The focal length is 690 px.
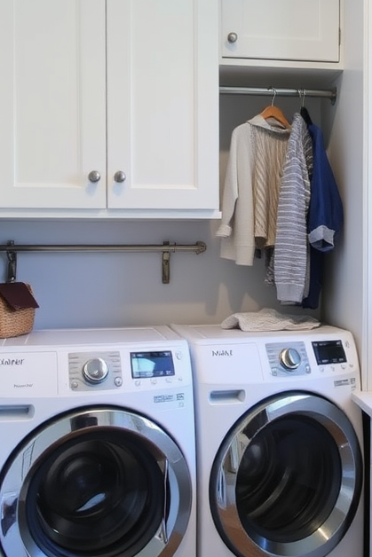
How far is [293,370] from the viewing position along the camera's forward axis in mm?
2021

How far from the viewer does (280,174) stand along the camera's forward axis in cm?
242

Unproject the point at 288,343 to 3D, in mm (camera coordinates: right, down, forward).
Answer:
(311, 198, 2060)

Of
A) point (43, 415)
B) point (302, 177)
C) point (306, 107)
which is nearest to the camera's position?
point (43, 415)

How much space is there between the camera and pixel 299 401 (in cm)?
201

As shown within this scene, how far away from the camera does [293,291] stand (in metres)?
2.27

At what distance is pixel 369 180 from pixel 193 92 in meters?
0.63

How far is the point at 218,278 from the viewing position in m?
2.66

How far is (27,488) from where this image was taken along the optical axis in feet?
6.23

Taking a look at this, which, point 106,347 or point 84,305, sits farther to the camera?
point 84,305

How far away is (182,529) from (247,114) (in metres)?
1.53

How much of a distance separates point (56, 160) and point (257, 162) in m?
0.68

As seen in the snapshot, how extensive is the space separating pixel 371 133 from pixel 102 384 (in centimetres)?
109

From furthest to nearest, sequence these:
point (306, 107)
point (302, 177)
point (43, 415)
point (306, 107)
point (302, 177)
point (43, 415)

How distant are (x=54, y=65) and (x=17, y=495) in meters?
1.27

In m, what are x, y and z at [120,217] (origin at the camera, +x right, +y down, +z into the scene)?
(-0.20, -0.19, 2.25)

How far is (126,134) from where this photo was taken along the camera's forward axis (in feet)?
7.28

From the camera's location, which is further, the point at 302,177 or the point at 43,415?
the point at 302,177

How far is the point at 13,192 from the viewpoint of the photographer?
2201 mm

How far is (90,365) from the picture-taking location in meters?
1.94

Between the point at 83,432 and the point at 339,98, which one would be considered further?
the point at 339,98

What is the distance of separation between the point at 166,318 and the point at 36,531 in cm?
96

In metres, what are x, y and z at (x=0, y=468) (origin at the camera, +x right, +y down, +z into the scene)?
(-0.48, 0.51, 1.89)
